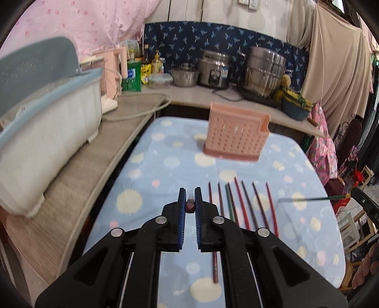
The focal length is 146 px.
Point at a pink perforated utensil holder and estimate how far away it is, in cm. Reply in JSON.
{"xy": [237, 137], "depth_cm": 38.9}
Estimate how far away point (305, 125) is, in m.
0.72
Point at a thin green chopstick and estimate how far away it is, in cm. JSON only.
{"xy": [307, 199], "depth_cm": 32.0}
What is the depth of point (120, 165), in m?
0.38
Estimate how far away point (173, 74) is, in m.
0.84
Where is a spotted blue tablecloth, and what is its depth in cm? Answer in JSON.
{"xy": [165, 165], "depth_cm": 38.8}
